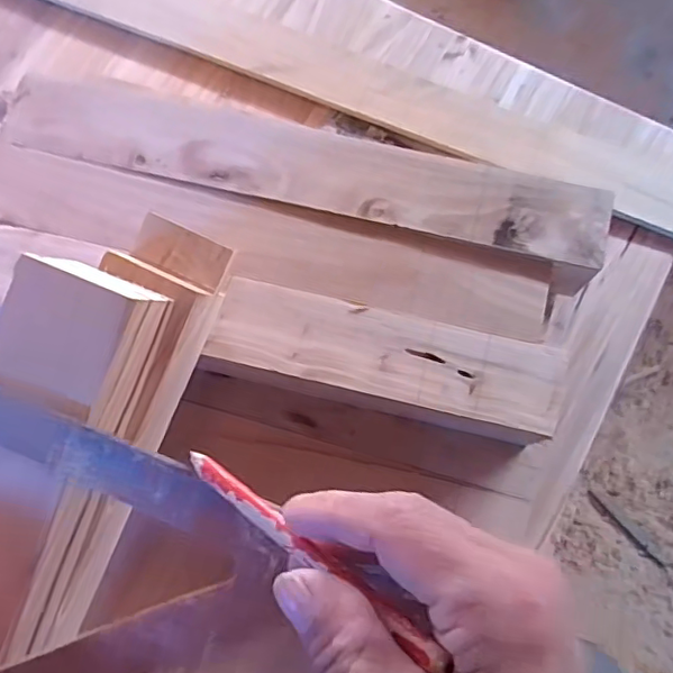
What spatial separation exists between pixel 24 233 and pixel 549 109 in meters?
0.460

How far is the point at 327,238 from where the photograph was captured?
1.391 ft

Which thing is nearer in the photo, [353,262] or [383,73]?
[353,262]

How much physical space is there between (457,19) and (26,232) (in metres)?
1.024

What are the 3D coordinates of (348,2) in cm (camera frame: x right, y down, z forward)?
(1.2, -32.4, 61.7)

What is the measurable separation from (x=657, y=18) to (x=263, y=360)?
3.868 ft

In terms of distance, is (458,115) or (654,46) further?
(654,46)

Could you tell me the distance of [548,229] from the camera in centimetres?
41.8

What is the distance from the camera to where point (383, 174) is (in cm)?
43.4

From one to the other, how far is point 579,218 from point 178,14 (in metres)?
0.437

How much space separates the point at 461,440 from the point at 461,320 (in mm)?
93

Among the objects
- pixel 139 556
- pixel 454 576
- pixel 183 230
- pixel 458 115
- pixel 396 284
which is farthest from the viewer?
pixel 458 115

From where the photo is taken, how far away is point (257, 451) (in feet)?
1.480

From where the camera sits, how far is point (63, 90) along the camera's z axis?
0.463 metres

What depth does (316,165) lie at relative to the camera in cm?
43.6

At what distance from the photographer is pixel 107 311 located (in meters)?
0.292

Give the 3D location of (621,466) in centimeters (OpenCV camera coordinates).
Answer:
(47.1, 21.5, 102.2)

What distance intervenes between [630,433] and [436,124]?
71.9 centimetres

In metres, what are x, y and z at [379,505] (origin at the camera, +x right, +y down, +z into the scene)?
(0.014, 0.055, 0.201)

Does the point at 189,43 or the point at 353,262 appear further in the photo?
the point at 189,43

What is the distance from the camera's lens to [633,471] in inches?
40.11

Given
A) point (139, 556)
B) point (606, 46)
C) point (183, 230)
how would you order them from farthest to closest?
1. point (606, 46)
2. point (139, 556)
3. point (183, 230)

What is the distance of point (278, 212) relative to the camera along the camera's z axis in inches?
16.89
